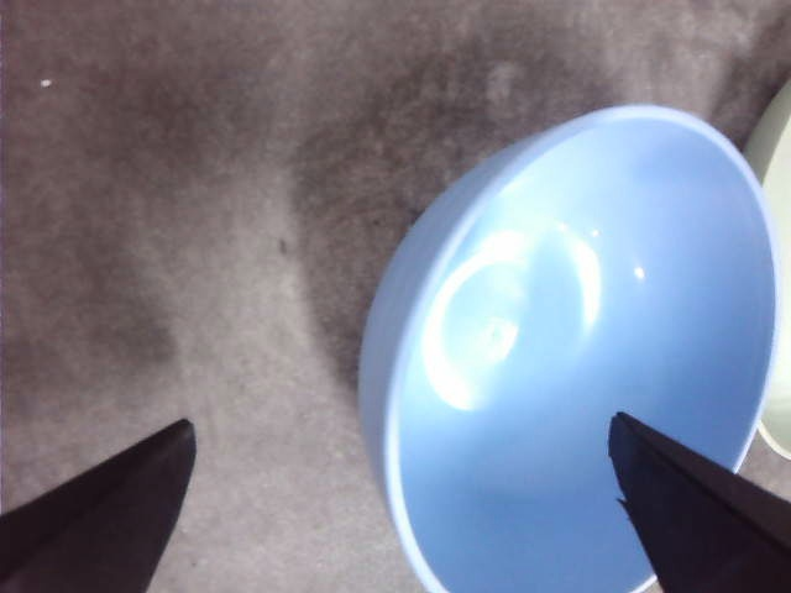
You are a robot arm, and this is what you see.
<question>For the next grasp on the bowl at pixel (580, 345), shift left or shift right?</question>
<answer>I'd say right.</answer>
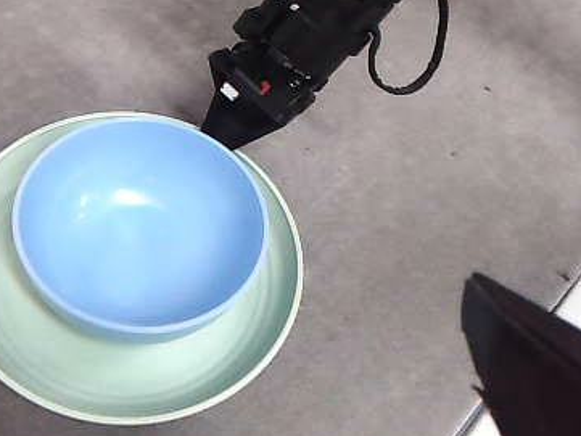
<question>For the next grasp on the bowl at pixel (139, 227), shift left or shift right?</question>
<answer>I'd say left.</answer>
